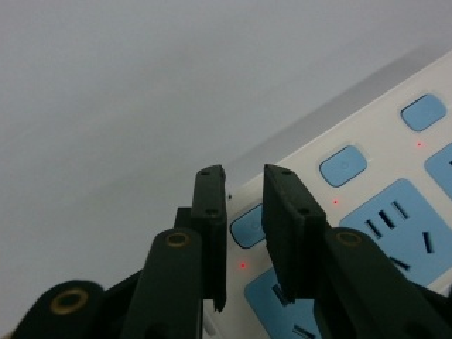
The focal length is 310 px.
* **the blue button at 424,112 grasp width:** 1.1 centimeters
